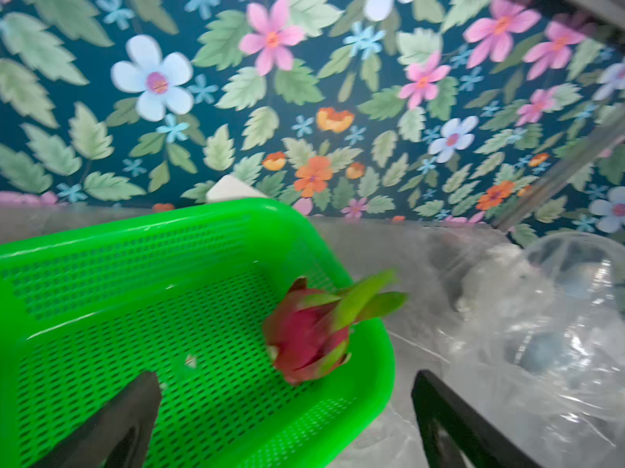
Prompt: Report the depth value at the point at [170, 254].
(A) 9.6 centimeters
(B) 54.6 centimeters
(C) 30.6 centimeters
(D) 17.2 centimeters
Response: (C)

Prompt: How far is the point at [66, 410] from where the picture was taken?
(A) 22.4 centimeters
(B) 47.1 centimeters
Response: (A)

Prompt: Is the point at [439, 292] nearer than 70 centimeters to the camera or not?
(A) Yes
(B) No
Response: (A)

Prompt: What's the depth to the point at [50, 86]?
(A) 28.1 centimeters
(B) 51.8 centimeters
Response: (A)

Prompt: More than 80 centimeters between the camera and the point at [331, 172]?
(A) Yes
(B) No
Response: (B)

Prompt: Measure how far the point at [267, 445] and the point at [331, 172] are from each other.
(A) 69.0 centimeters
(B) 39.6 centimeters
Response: (B)

